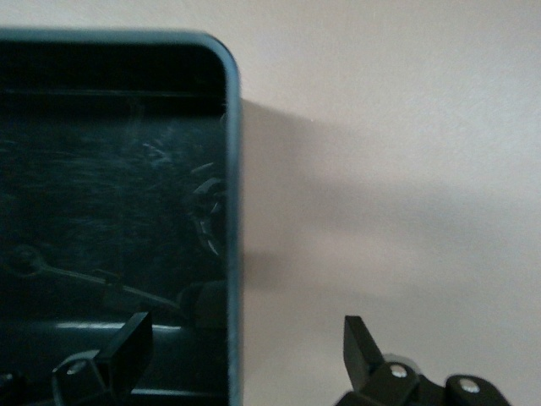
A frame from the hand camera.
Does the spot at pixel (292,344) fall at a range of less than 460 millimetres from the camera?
Yes

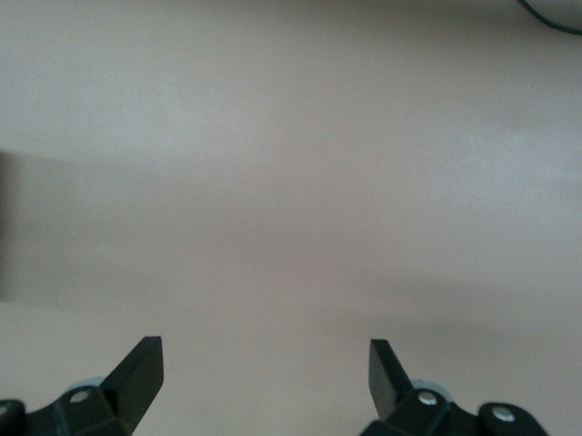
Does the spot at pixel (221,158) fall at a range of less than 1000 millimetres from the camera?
Yes

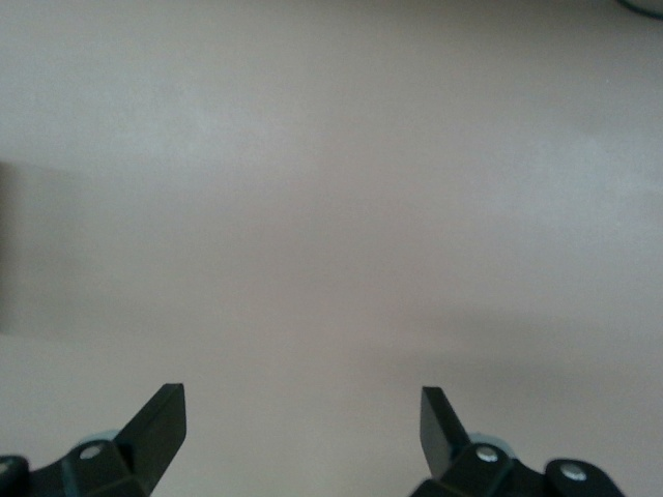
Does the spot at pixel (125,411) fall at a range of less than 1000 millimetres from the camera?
Yes

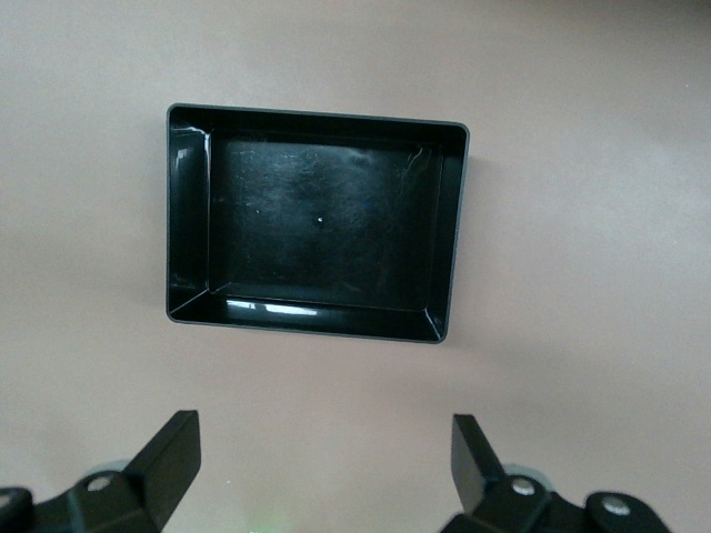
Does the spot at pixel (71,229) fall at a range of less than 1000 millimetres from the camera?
Yes

